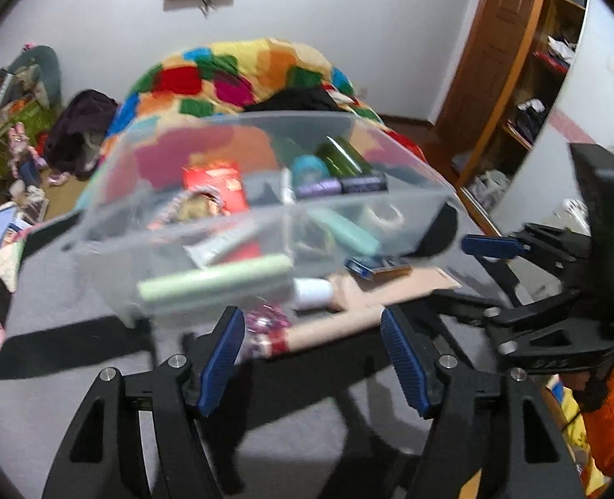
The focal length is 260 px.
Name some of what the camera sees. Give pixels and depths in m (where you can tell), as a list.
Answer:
- wooden shelf [535,87]
- cardboard roll [334,330]: 0.146 m
- clear plastic bin [414,209]
- pale green case [217,281]: 0.150 m
- white cap [311,292]: 0.162 m

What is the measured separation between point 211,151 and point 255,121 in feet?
0.176

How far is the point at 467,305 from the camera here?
132mm

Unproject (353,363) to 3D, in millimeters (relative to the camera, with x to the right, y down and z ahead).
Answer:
(29, 72, 149)

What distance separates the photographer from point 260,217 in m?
0.125

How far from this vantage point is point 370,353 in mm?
154

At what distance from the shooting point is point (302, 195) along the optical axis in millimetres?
230

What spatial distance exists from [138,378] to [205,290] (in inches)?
3.49

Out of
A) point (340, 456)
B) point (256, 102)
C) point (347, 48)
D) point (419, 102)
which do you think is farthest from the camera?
point (419, 102)

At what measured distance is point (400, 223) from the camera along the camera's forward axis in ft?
0.601

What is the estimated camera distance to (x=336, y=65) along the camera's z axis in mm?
1504

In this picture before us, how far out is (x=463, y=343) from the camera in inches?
6.56

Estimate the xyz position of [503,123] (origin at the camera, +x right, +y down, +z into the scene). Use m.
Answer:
(1.070, -0.688, 0.972)

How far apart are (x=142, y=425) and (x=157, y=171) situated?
0.229 m

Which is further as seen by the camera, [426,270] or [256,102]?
[256,102]

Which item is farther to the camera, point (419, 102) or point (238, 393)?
point (419, 102)

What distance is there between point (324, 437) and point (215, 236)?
0.406ft

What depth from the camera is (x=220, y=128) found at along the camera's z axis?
22.3 cm
